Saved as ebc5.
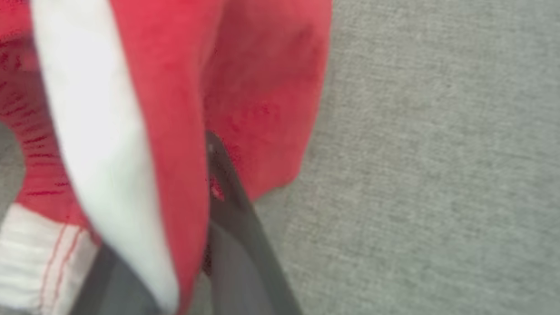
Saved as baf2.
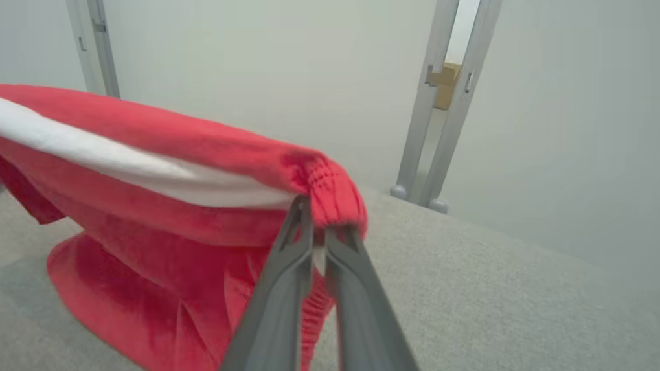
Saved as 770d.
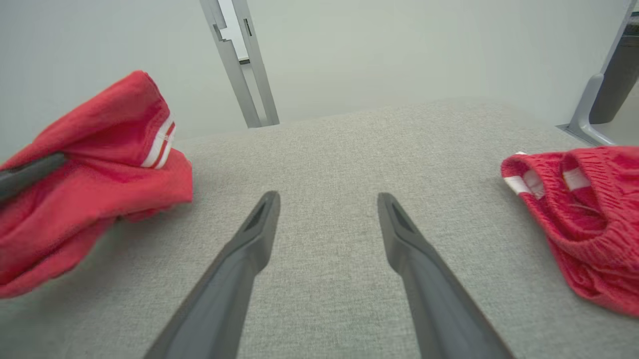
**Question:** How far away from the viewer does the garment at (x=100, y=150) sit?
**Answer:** Close to 18.0cm.

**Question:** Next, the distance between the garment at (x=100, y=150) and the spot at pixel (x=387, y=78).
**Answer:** 62.8cm

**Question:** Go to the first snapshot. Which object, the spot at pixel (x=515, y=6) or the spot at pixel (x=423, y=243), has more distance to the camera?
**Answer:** My answer is the spot at pixel (x=515, y=6).

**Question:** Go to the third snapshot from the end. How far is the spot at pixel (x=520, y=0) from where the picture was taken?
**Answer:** 17.3cm or so.

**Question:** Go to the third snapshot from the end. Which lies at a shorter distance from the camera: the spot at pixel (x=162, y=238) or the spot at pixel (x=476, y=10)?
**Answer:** Pretty sure it's the spot at pixel (x=162, y=238).

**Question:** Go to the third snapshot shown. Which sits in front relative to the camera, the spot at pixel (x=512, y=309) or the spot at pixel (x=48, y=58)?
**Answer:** That's the spot at pixel (x=512, y=309).

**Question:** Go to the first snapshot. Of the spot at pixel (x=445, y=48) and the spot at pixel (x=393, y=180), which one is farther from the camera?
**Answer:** The spot at pixel (x=445, y=48) is more distant.

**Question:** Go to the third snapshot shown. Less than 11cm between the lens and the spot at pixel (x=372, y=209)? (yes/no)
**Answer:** No.

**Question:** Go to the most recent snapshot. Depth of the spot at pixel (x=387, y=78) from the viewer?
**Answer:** Somewhere near 64.5cm.

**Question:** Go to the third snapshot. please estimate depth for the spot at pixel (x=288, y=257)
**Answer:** 18.8cm or so.

